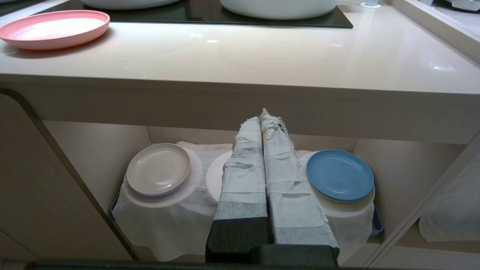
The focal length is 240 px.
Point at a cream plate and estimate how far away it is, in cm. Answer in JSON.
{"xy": [158, 170], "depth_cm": 75.1}
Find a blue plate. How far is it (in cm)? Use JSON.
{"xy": [339, 174], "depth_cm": 74.0}
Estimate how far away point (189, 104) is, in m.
0.387
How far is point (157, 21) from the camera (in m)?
0.569
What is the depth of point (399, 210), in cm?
60.6
